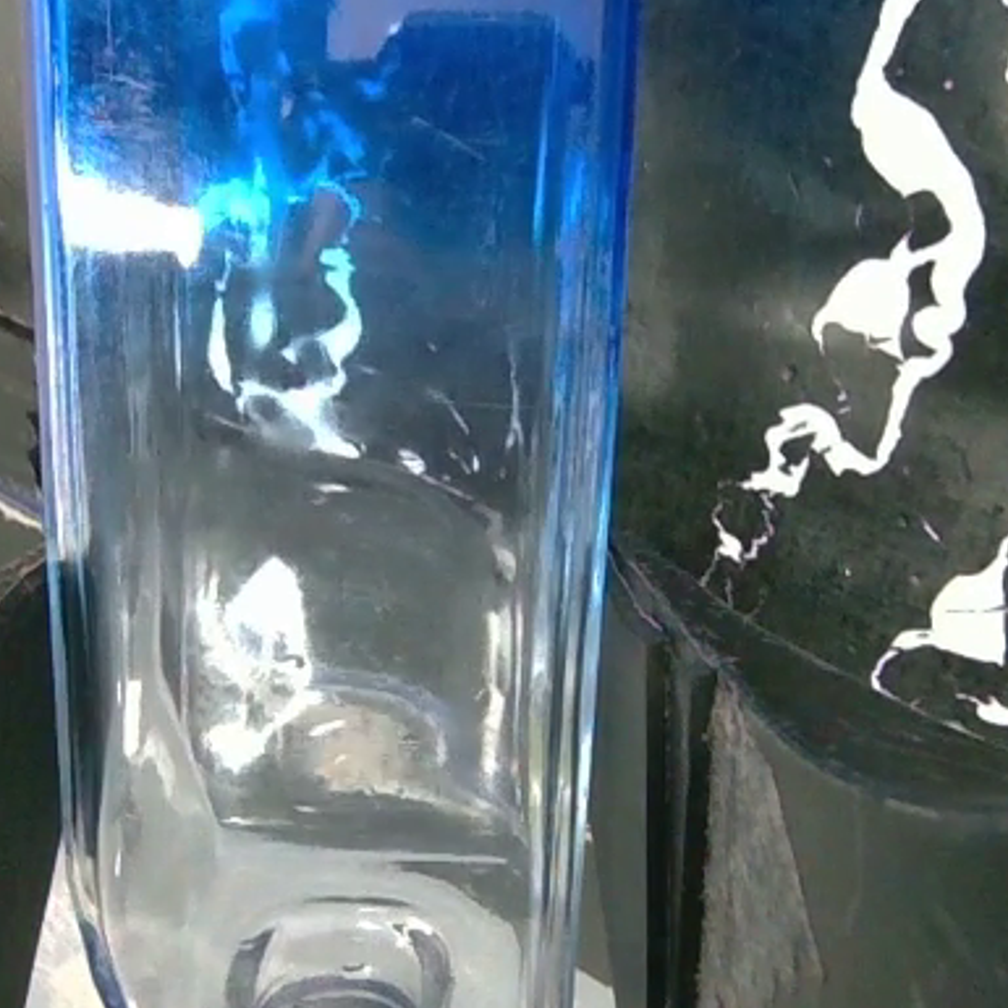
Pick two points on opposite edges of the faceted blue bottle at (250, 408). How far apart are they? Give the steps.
Actual span: about 5.7 cm
Endpoints: (45, 408), (613, 408)
Span in the image = 613 - 45 = 568 px
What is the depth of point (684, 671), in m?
0.095
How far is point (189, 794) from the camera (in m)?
0.118
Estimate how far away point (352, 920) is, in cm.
12.0
